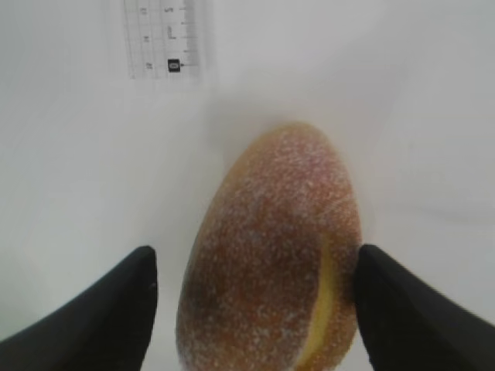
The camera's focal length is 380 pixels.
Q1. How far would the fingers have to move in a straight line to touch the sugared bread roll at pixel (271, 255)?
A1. Distance from the claw tips to the sugared bread roll at pixel (271, 255) is estimated at 15 millimeters.

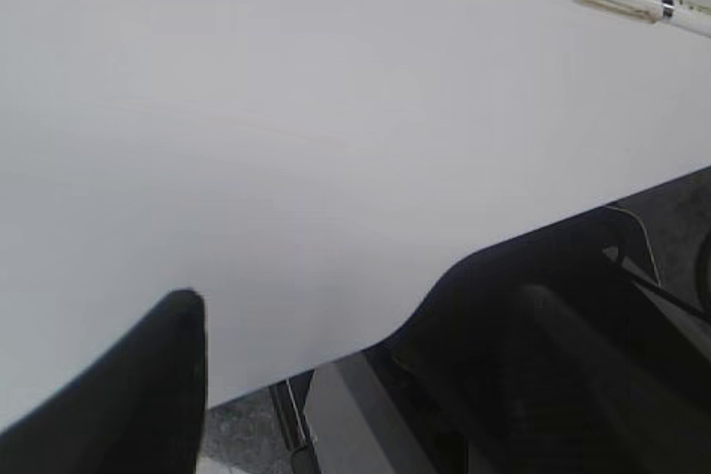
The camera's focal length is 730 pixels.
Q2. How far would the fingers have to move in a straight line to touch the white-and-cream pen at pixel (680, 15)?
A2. Distance from the claw tips to the white-and-cream pen at pixel (680, 15) is estimated at 296 millimeters.

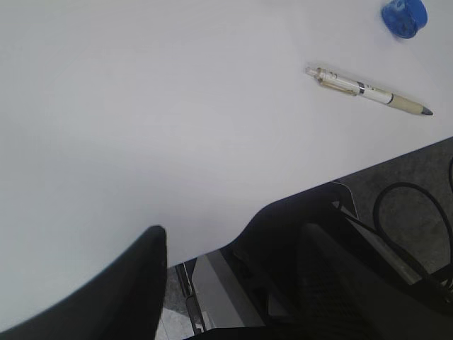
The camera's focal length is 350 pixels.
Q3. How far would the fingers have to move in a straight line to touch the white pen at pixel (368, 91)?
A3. Distance from the claw tips to the white pen at pixel (368, 91) is estimated at 292 millimeters.

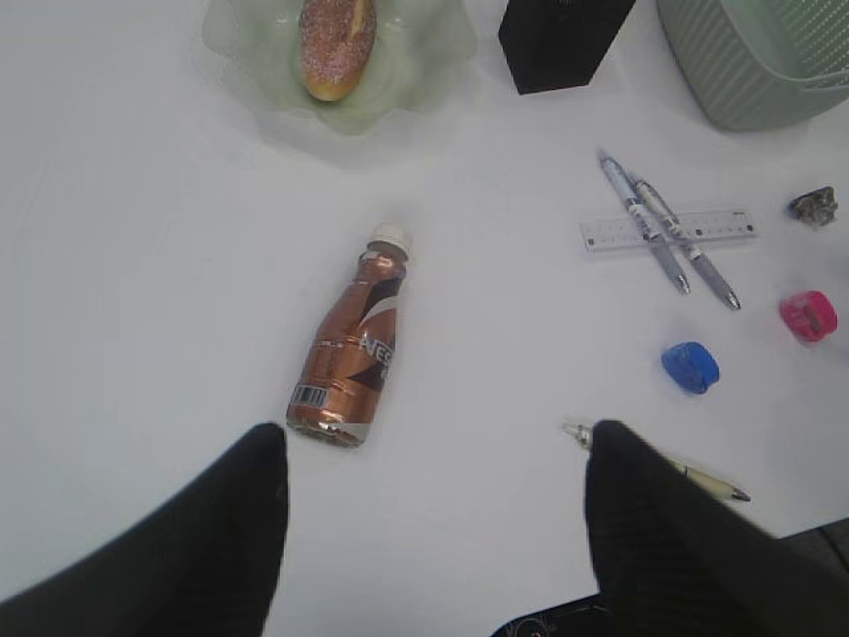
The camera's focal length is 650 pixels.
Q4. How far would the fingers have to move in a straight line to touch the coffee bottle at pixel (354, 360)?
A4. Distance from the claw tips to the coffee bottle at pixel (354, 360) is estimated at 321 millimeters.

